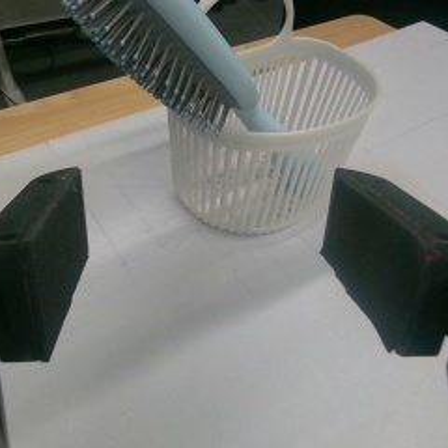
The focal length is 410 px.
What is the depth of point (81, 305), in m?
0.250
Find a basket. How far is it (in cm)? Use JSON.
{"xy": [251, 176], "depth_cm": 24.1}
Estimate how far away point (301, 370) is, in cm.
22.8
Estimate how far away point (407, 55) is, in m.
0.482
